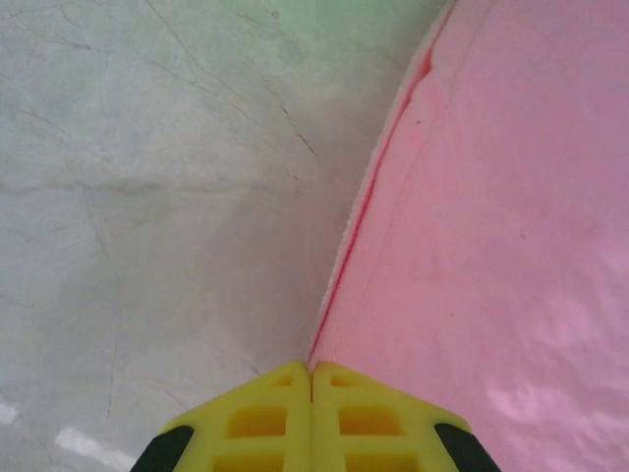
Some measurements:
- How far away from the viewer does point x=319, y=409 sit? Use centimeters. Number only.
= 6.8
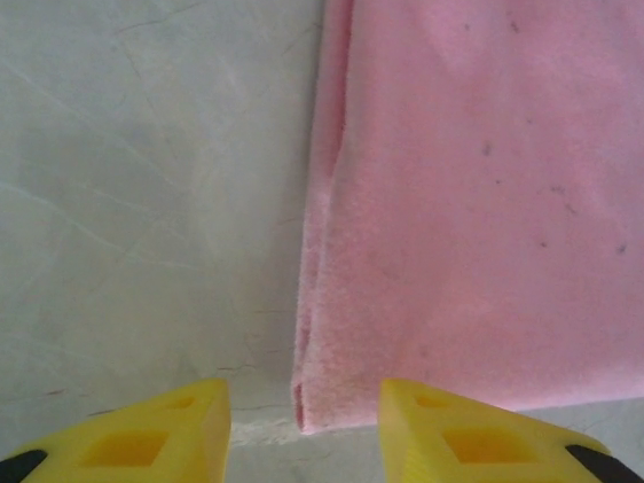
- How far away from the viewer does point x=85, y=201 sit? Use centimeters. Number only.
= 8.7
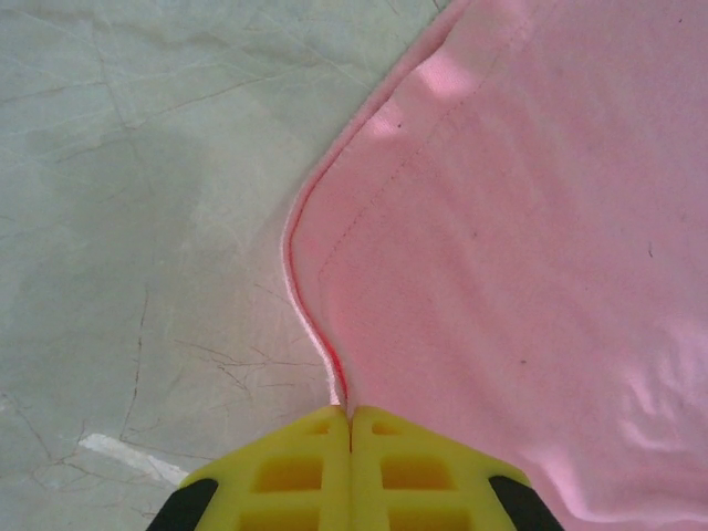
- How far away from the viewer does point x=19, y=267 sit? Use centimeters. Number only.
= 9.4
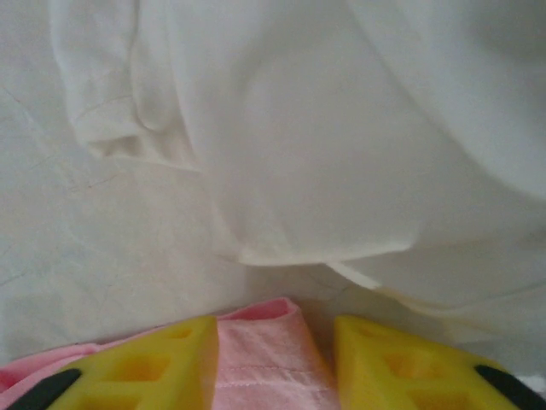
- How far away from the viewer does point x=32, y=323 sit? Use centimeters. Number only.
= 14.4
